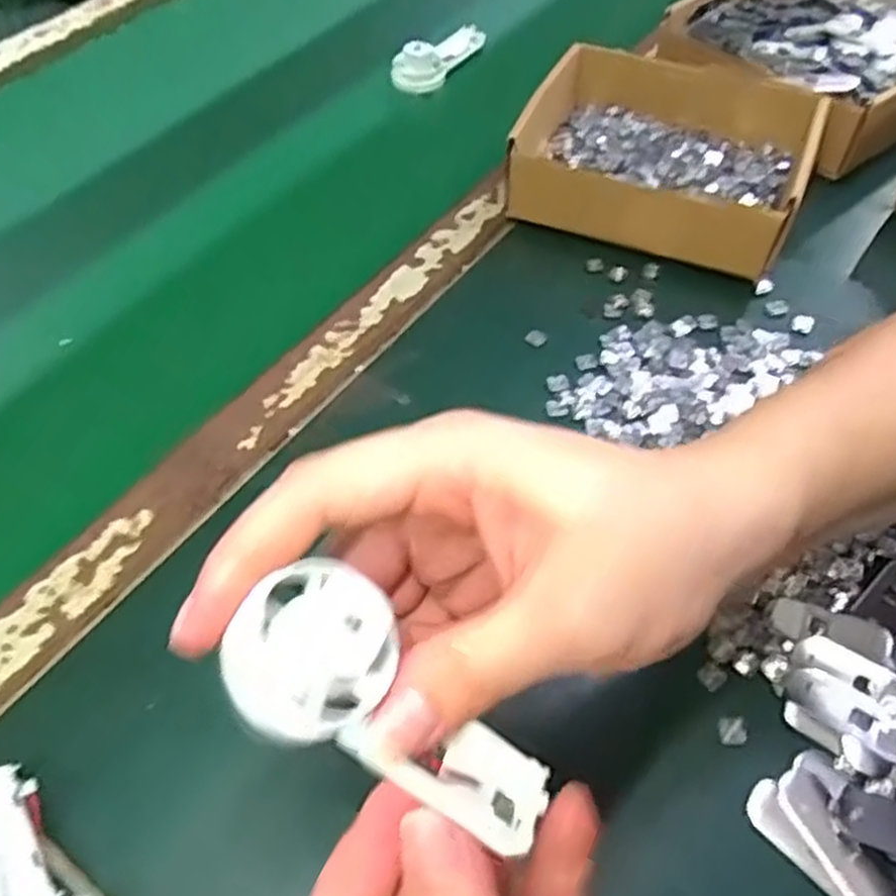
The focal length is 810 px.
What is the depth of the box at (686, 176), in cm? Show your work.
Endpoints: (518, 117), (805, 192)
Actual span ≈ 18.8 cm
Apparent span = sqrt((805 - 518)^2 + (192 - 117)^2) = 297 px
Distance = focal length * actual span / apparent span = 810 * 18.8 / 297 = 51.3 cm
